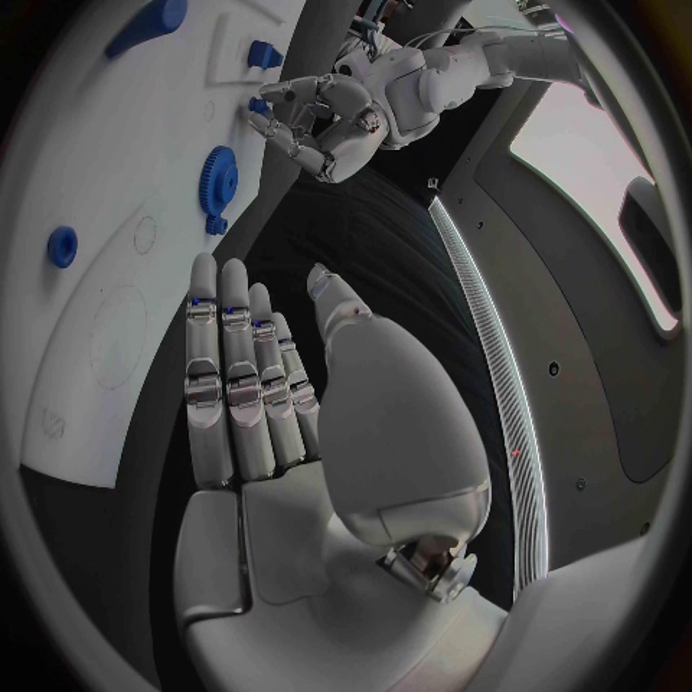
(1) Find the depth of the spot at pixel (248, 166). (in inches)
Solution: around 8.2 inches
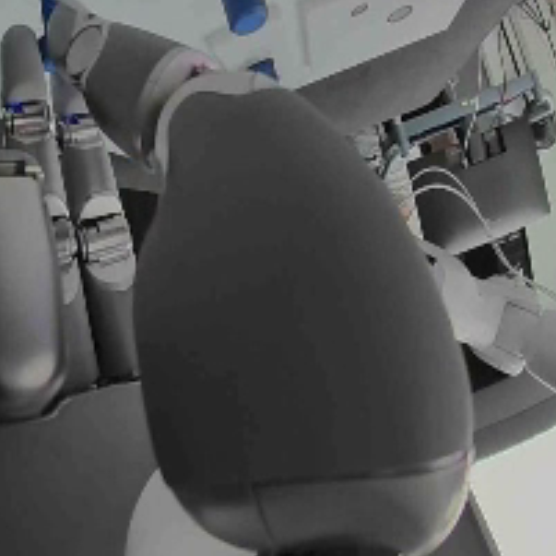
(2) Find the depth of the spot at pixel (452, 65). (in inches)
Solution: around 19.9 inches
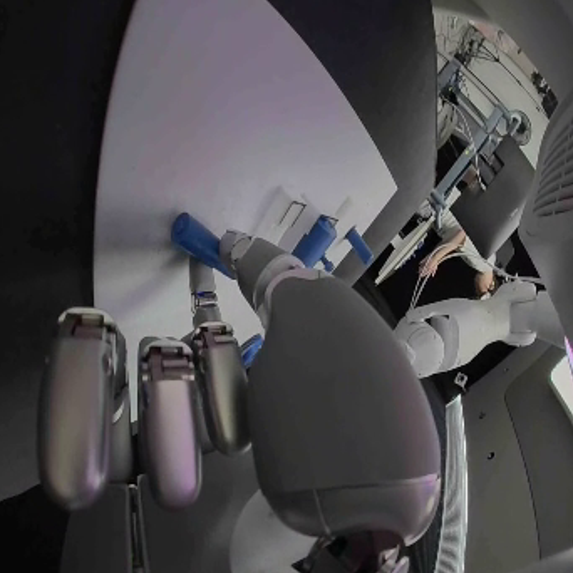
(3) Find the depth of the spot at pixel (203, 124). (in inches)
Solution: around 3.3 inches
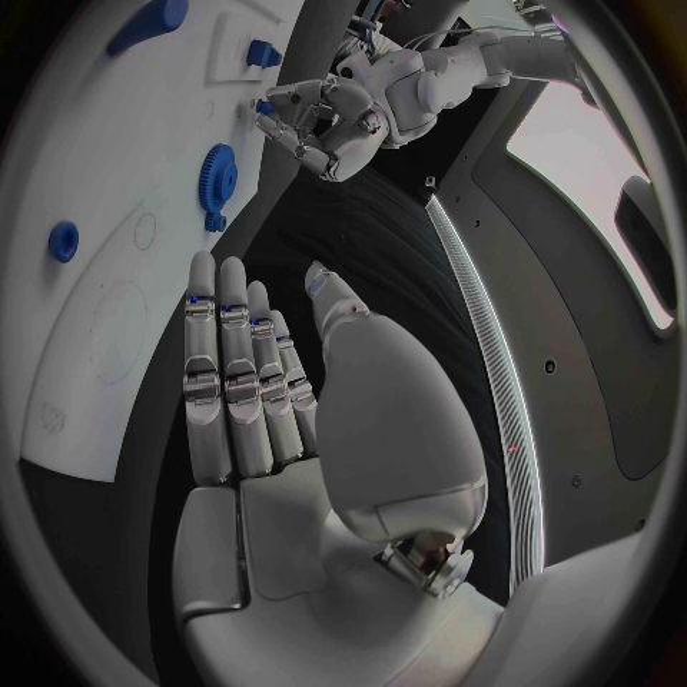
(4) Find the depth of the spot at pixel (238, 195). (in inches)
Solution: around 9.0 inches
